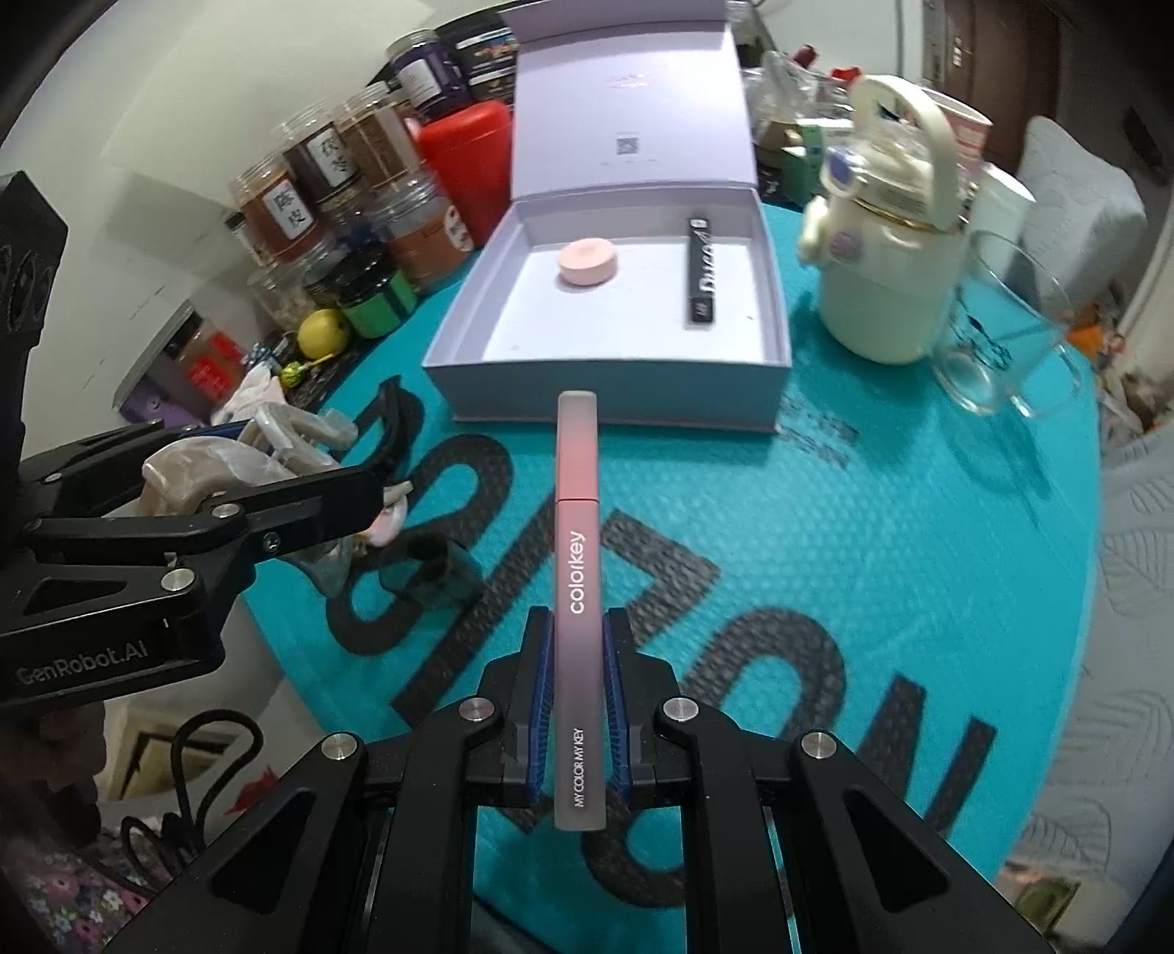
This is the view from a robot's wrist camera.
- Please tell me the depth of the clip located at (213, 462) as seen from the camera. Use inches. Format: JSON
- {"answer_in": 3.2}
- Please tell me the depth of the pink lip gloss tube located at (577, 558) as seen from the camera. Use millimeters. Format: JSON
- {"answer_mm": 123}
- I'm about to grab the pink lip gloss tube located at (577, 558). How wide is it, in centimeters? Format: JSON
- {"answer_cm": 1.3}
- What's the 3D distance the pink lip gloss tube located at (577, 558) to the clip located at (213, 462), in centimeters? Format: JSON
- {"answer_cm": 9.9}
